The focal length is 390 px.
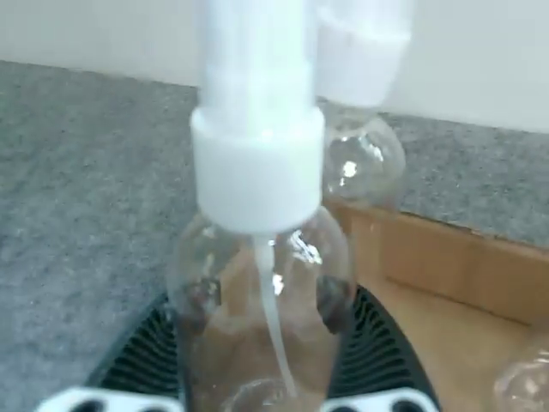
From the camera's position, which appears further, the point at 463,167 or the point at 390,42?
the point at 463,167

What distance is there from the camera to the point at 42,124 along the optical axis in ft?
1.00

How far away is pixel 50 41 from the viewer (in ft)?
1.21

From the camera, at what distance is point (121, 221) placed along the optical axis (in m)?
0.22

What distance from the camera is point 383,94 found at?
9.0 centimetres

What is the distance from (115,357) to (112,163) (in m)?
0.21

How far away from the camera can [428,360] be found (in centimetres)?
15.2

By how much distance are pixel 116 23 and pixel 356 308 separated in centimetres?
33.1

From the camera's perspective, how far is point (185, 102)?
31.4cm

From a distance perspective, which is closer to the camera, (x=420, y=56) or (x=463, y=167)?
(x=463, y=167)

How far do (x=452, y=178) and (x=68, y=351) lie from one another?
217 mm

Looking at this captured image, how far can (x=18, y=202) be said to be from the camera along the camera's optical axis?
239 mm

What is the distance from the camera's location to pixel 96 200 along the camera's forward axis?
0.24m

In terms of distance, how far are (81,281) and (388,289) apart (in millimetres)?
149

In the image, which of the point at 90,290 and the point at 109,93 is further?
the point at 109,93

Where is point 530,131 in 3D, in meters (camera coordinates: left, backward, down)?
(-0.167, -0.263, -0.051)

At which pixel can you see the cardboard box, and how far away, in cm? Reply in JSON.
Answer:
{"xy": [463, 257], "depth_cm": 15.3}

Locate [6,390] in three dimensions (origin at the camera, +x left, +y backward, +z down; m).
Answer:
(0.113, -0.156, 0.075)

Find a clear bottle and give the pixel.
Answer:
[257, 292]
